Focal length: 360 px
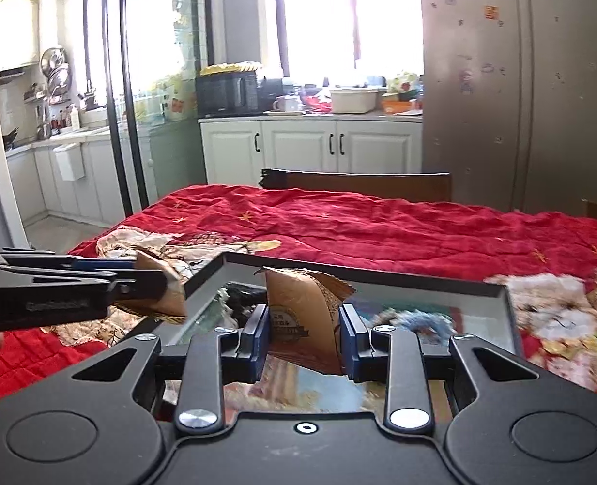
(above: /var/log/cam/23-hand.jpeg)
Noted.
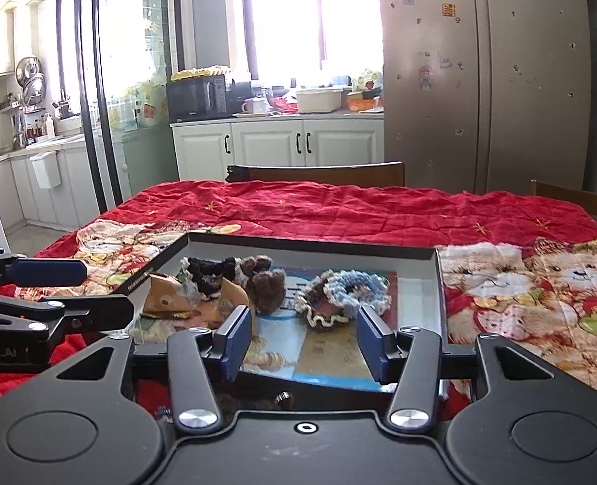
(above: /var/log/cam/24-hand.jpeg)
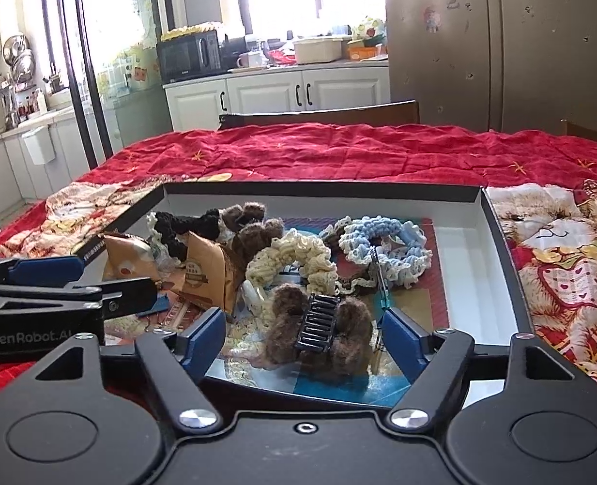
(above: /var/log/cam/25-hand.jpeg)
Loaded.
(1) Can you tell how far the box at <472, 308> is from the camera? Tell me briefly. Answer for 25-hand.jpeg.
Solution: Close to 0.2 metres.
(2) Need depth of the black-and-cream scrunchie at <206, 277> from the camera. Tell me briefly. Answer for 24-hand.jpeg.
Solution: It's roughly 0.4 metres from the lens.
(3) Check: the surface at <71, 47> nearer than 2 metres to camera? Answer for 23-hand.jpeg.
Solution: No.
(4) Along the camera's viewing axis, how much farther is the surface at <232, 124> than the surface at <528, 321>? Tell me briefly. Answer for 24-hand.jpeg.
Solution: Roughly 1.7 metres.
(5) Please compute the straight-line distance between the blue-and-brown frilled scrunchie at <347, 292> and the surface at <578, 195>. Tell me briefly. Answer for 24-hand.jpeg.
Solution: Somewhere around 0.6 metres.
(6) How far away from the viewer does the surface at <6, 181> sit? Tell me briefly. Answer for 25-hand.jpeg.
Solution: 2.7 metres from the camera.
